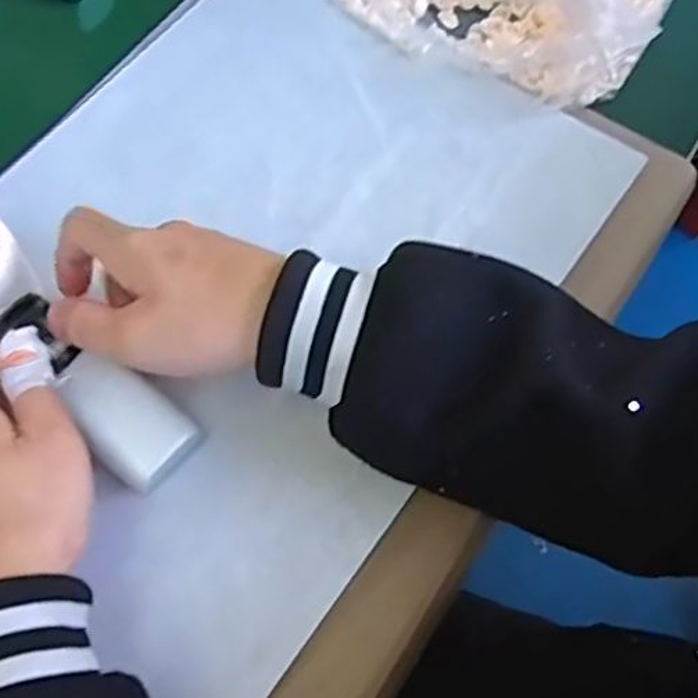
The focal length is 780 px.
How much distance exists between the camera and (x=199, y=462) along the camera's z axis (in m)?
0.377

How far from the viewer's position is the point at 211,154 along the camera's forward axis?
472 millimetres

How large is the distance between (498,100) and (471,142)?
3.6 centimetres

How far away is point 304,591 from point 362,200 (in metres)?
0.226

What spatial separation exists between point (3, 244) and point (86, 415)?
9.4cm

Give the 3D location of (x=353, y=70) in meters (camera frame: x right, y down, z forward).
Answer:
(0.002, -0.173, 0.499)

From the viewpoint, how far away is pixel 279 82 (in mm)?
499

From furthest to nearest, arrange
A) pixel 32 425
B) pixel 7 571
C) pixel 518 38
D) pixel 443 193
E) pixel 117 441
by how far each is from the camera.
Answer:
1. pixel 518 38
2. pixel 443 193
3. pixel 117 441
4. pixel 32 425
5. pixel 7 571

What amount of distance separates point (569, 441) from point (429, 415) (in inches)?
2.20

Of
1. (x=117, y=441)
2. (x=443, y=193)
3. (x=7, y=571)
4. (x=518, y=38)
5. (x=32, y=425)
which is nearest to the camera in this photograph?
(x=7, y=571)

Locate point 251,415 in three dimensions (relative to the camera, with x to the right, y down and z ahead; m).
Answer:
(-0.049, 0.034, 0.388)

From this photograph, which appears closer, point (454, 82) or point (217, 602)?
point (217, 602)

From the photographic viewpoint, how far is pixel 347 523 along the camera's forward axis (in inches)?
14.67

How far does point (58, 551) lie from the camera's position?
0.296m

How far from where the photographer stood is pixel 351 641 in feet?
1.170

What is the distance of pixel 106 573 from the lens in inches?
13.55

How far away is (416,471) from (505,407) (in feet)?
0.212

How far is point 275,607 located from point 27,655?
0.113 m

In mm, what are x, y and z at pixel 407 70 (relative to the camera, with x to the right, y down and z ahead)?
(36, -171, 497)

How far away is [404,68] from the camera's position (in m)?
0.497

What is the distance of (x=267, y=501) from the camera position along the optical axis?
0.376m

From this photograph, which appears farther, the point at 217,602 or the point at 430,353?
the point at 217,602
